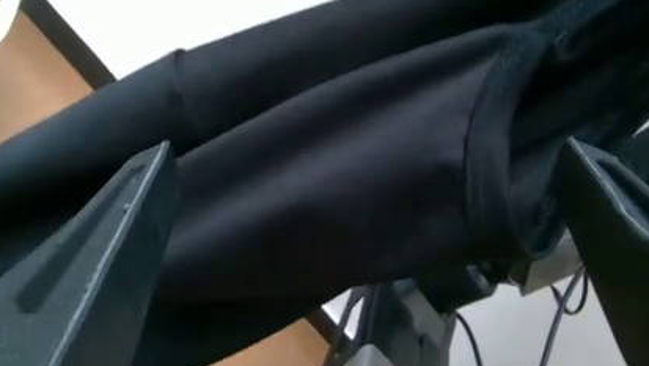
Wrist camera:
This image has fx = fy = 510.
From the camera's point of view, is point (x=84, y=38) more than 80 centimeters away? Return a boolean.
True
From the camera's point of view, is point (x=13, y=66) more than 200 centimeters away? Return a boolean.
False
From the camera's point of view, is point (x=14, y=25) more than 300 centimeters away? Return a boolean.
False
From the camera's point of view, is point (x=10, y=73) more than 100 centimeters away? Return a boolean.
True
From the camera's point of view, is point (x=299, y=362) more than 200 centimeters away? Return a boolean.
False
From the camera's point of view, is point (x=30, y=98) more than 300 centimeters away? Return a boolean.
False
